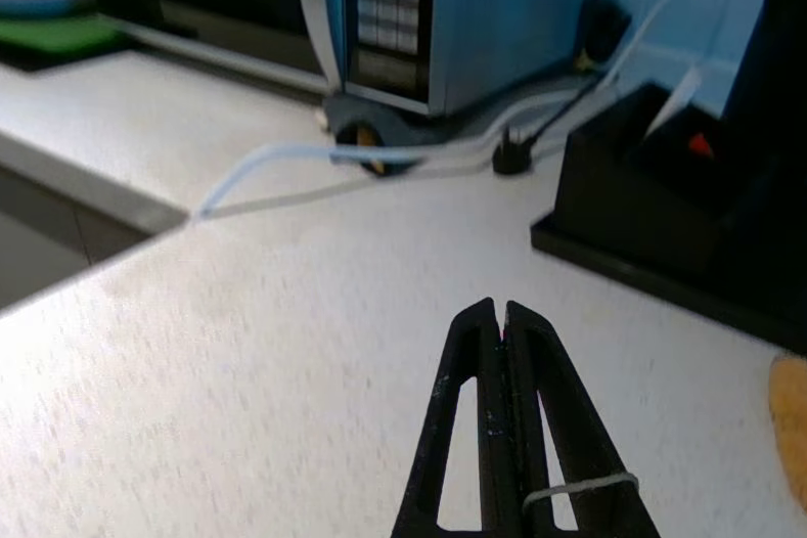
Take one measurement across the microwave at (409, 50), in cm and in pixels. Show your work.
Physical span ≈ 47.1 cm
Edge pixels: (173, 50), (574, 50)
Apparent span = 574 - 173 = 401 px
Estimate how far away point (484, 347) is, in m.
0.111
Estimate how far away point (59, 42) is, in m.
0.774
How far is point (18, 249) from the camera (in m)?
0.801
